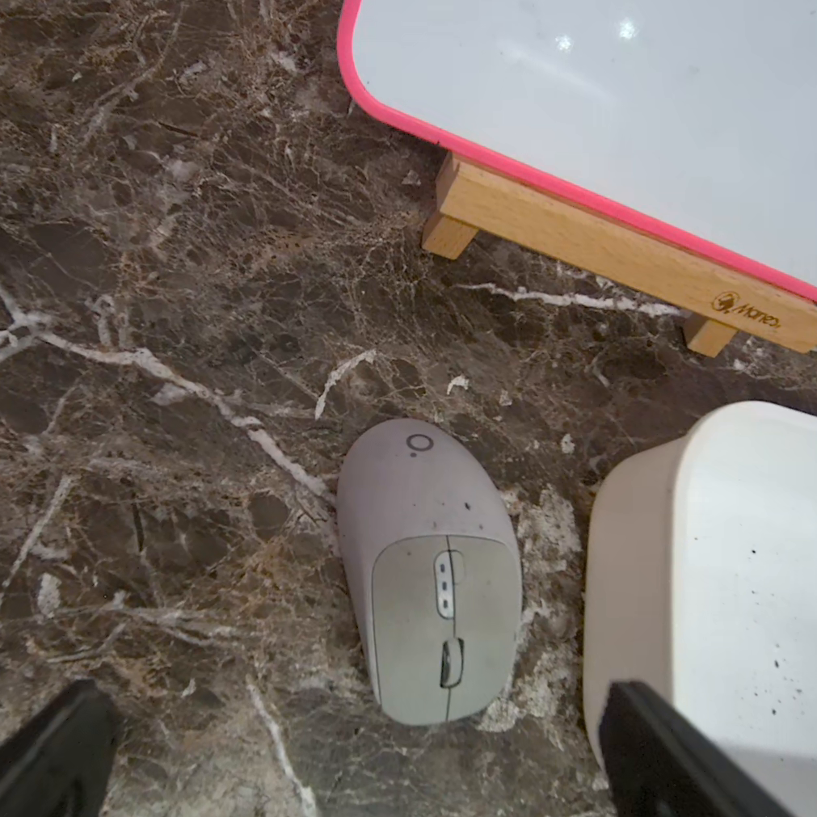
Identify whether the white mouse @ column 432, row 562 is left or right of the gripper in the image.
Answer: right
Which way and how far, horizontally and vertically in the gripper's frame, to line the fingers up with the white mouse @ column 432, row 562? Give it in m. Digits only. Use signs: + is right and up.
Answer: 0.026, -0.045
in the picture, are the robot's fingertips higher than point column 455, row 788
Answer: yes
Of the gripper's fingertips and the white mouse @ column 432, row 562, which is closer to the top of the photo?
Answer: the white mouse @ column 432, row 562
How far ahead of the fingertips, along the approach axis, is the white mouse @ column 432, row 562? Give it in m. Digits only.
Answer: 0.084
